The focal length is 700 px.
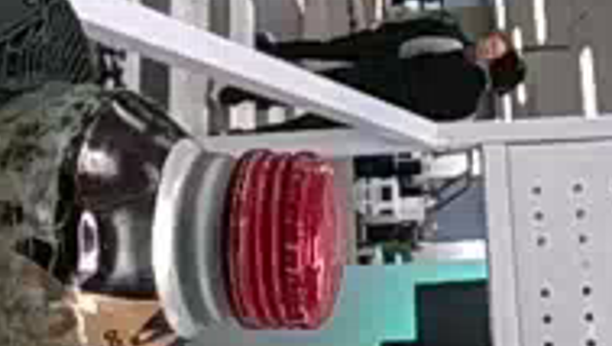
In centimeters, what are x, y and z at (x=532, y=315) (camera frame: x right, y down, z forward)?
(13.6, 8.5, 40.8)

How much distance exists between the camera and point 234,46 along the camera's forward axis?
0.318 m

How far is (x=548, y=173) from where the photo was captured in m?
0.428

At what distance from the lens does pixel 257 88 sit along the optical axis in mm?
334

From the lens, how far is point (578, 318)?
0.403 metres

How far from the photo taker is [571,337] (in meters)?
0.401

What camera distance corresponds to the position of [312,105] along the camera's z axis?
355 mm

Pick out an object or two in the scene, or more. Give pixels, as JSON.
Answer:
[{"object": "pale ring", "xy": [189, 240]}, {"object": "red cap", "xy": [286, 240]}]

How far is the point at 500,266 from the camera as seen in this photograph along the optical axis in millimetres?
418

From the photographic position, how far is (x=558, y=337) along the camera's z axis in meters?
0.402
